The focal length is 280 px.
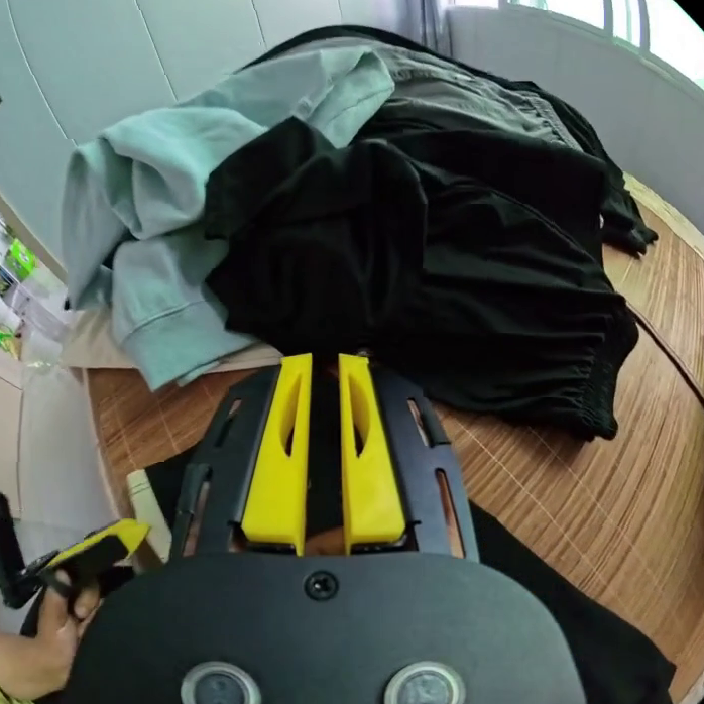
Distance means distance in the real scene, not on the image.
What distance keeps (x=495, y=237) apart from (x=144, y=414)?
1.656 ft

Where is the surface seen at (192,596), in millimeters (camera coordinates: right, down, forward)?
(-30, 47, 36)

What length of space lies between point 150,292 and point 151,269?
0.027 meters

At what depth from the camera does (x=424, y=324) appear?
30.0cm

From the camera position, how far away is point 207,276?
302 mm

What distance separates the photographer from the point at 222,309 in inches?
12.47

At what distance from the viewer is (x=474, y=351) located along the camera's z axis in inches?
11.98

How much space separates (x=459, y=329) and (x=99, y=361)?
53.6 centimetres

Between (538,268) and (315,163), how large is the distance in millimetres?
268

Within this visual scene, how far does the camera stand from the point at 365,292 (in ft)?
0.917

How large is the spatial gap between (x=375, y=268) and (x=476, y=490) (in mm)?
250

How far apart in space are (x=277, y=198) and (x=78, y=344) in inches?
18.67

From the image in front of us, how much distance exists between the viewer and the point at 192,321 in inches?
11.24

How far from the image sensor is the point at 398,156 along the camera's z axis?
0.232 meters

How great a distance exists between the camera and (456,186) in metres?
0.289

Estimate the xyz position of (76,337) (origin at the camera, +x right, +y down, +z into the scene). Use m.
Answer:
(-0.527, -0.040, 0.380)

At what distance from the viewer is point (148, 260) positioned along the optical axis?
0.252 meters

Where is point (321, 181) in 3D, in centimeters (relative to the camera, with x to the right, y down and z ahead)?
(-2.7, -16.8, 24.9)
